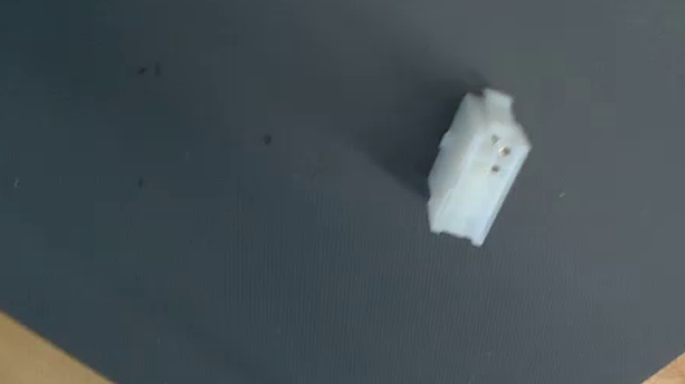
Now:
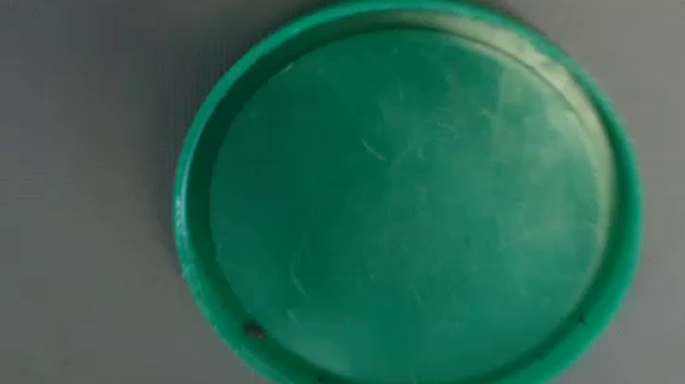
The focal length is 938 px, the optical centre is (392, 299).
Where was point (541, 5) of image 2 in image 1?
out of view
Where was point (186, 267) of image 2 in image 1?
out of view
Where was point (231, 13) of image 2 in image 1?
out of view
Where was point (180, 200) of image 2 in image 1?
out of view
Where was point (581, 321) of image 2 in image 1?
out of view
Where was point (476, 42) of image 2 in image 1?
out of view
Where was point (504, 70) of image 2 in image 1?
out of view
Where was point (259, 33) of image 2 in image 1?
out of view
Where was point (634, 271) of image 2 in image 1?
out of view
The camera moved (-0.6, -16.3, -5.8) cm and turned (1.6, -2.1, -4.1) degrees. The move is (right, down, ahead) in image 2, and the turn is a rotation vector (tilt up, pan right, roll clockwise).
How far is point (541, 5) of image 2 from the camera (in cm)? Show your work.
Same point in image 1: out of view, so can't triangulate
Estimated depth ~ 16.2 cm
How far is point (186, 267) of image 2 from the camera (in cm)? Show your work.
Same point in image 1: out of view, so can't triangulate
Estimated depth ~ 18.1 cm
